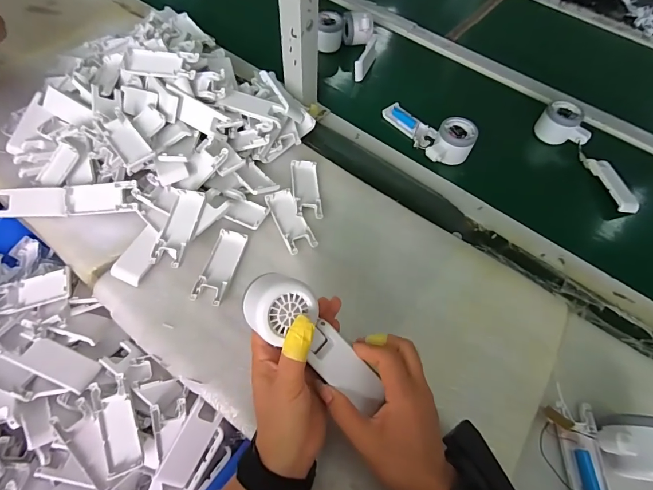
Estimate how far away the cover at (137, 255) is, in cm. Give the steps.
Endpoints: (157, 231), (121, 280)
Physical size ≈ 7.8 cm
Size in pixels = sqrt((157 - 121)^2 + (280 - 231)^2) = 61 px
Focal length ≈ 370 px
Depth = focal length * physical size / size in pixels = 370 * 7.8 / 61 = 47.3 cm
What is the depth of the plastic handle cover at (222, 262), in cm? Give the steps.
Endpoints: (245, 234), (212, 304)
Physical size ≈ 10.0 cm
Size in pixels = sqrt((245 - 212)^2 + (304 - 234)^2) = 77 px
Depth = focal length * physical size / size in pixels = 370 * 10.0 / 77 = 48.1 cm
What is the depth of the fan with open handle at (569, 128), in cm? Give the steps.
Endpoints: (540, 114), (639, 205)
Physical size ≈ 21.8 cm
Size in pixels = sqrt((639 - 540)^2 + (205 - 114)^2) = 134 px
Depth = focal length * physical size / size in pixels = 370 * 21.8 / 134 = 60.2 cm
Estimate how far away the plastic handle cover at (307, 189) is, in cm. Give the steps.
Endpoints: (310, 161), (317, 218)
Physical size ≈ 8.6 cm
Size in pixels = sqrt((317 - 310)^2 + (218 - 161)^2) = 57 px
Depth = focal length * physical size / size in pixels = 370 * 8.6 / 57 = 55.8 cm
